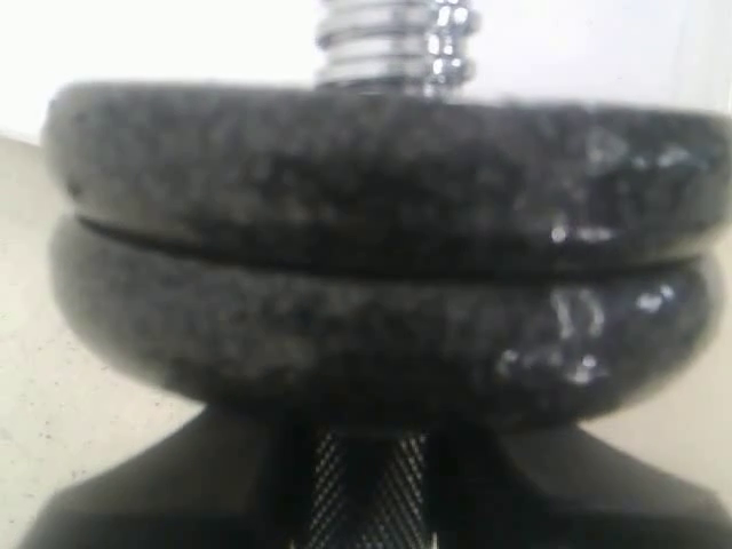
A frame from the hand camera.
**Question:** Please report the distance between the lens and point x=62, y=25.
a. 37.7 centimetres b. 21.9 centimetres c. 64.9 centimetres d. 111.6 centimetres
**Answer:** b.

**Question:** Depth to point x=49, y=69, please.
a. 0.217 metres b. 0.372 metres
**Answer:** a.

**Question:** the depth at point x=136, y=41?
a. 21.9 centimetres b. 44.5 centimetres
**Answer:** a.

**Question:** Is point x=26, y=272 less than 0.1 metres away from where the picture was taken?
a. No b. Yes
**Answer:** a.

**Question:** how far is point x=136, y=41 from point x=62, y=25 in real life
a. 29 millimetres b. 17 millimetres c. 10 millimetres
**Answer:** a.

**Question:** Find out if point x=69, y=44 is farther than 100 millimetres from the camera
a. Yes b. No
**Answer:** a.

